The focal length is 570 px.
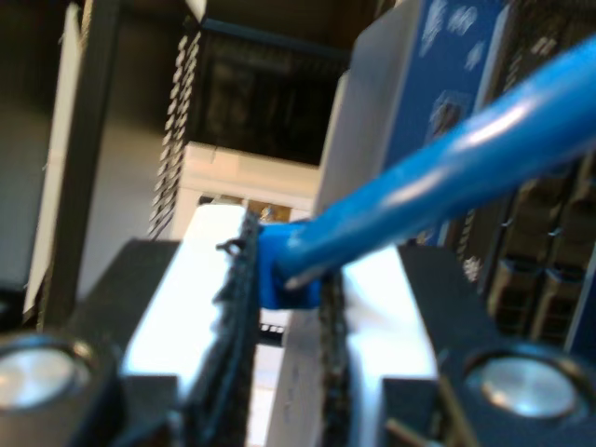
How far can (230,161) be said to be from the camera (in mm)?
2521

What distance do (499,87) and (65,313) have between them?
26.5 cm

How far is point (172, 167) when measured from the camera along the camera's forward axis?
0.591m

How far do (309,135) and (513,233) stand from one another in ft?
7.499

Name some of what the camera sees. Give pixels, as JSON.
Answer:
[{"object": "blue cable", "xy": [447, 178]}]

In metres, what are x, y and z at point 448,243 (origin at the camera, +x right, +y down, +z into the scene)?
(0.080, 0.012, 0.316)

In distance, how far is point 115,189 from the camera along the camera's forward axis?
13.97 inches

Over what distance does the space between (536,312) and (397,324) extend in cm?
28.5

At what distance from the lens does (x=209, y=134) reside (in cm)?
248.6

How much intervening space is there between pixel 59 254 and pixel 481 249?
0.231 m

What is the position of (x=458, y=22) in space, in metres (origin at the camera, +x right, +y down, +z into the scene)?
(0.081, -0.104, 0.300)

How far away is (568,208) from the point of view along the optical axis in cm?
31.6

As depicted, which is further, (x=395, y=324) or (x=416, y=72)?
(x=416, y=72)

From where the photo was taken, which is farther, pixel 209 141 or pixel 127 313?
pixel 209 141

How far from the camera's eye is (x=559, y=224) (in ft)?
1.044

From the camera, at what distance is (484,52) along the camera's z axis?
302mm

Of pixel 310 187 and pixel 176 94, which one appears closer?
pixel 176 94

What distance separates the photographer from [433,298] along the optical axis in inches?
3.15
